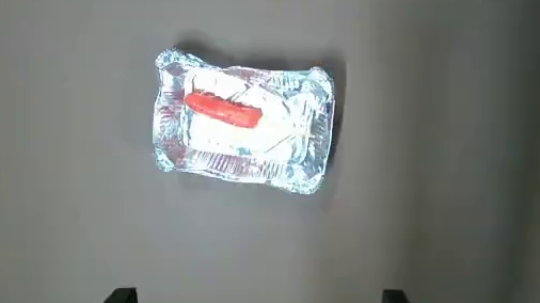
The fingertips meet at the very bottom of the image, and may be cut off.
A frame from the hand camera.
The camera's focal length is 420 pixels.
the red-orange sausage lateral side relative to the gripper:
left
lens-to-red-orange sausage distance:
53.5 centimeters
